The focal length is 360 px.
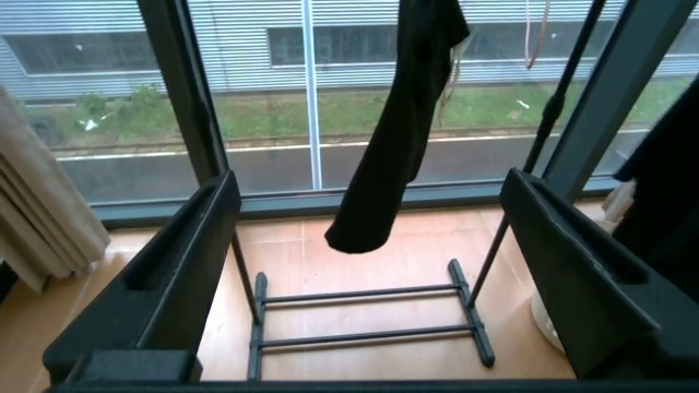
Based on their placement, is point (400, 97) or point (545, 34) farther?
point (545, 34)

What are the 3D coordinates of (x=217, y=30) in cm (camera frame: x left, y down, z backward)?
(40.7, -54.1, -115.7)

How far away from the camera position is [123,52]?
1.144 metres

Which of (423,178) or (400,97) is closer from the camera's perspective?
(400,97)

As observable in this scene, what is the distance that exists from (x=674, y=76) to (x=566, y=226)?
5.488 feet

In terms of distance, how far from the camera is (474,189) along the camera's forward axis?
1650mm

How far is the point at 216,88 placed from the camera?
128.6 cm

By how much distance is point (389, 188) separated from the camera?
59.9 cm

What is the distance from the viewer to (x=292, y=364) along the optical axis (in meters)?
1.148

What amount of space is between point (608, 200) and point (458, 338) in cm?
99.5

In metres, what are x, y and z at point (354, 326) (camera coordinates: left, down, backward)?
(-0.037, 0.452, -1.240)

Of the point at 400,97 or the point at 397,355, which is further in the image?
the point at 397,355

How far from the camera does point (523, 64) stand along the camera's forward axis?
130.7 cm

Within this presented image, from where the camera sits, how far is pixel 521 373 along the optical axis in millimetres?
1133

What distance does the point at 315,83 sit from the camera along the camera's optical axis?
1.300m

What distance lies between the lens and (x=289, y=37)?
3.901ft

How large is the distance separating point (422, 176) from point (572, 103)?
672mm

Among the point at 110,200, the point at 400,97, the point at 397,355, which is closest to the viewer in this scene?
the point at 400,97

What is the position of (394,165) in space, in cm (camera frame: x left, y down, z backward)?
(-8.2, -5.1, -58.0)

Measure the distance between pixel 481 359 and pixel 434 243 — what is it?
0.488 meters

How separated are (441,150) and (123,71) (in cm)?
121.9

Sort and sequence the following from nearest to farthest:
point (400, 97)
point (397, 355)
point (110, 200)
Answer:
point (400, 97) < point (397, 355) < point (110, 200)

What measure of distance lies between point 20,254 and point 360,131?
4.351ft
